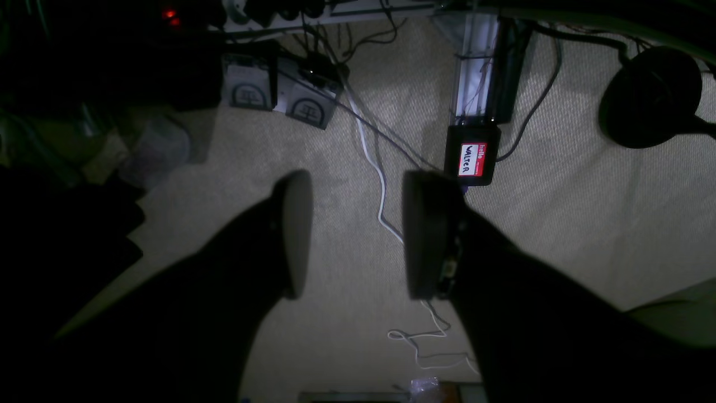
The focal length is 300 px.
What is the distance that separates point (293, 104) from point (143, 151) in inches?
13.26

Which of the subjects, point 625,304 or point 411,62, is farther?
point 625,304

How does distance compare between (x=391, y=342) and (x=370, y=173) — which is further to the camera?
(x=391, y=342)

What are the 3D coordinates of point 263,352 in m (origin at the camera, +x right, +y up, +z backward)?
(-0.400, -0.592, -1.211)

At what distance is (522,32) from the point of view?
50.3 centimetres

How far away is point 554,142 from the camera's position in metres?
0.69

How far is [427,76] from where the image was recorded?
61.3 cm

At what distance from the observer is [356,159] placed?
72.0 cm

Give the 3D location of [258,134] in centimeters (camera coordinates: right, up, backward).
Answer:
(-24.2, 16.2, -69.9)

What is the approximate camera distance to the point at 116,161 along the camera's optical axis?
71.9cm

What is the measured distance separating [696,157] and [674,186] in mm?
78

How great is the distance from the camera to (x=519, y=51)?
521 millimetres

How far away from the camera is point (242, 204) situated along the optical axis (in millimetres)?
811

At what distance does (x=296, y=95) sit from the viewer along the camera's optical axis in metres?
0.62

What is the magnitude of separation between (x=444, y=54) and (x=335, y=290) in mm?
733

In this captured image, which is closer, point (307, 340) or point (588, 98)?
point (588, 98)

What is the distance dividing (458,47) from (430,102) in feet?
0.40
